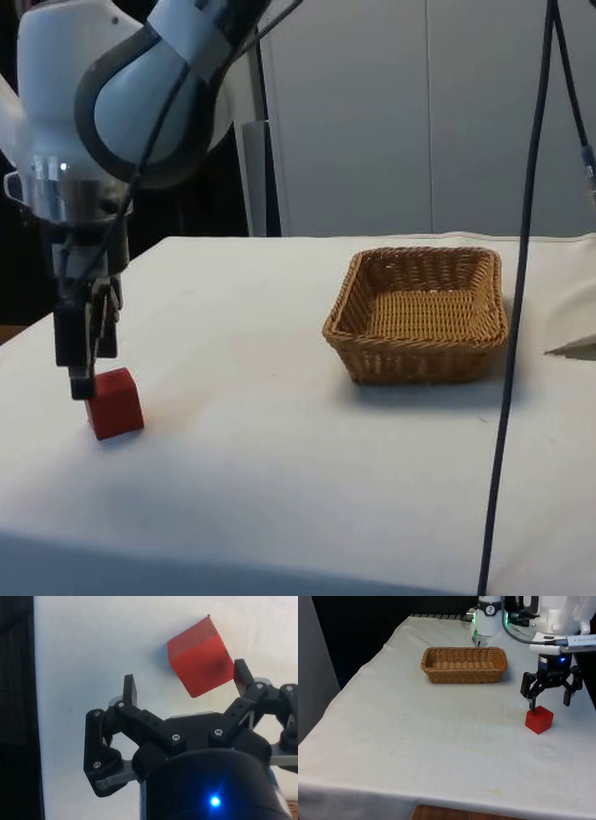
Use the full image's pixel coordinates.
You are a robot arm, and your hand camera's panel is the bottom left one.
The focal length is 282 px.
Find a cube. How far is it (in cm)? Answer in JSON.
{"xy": [200, 657], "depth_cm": 25.2}
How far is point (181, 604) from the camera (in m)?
0.28
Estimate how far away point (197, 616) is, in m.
0.28
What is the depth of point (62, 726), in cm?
36.5
